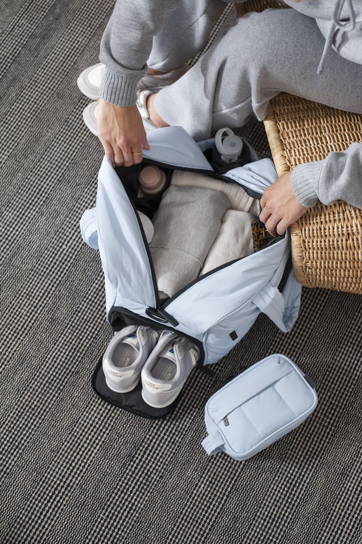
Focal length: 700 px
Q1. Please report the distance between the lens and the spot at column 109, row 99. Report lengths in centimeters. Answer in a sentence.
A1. The spot at column 109, row 99 appears at a camera distance of 130.3 centimeters.

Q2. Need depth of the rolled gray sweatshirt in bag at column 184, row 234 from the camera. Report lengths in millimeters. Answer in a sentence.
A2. The rolled gray sweatshirt in bag at column 184, row 234 is at a depth of 1415 millimeters.

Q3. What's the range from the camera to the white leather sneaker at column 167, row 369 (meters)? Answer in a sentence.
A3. The distance between the lens and the white leather sneaker at column 167, row 369 is 1.483 meters.

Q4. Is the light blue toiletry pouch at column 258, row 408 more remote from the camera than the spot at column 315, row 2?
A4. yep

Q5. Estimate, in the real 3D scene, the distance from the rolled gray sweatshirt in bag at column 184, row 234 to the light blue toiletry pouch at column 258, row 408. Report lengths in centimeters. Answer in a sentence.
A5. The distance separating the rolled gray sweatshirt in bag at column 184, row 234 and the light blue toiletry pouch at column 258, row 408 is roughly 39.5 centimeters.

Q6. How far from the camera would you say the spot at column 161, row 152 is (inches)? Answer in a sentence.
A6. The depth of the spot at column 161, row 152 is 54.8 inches.

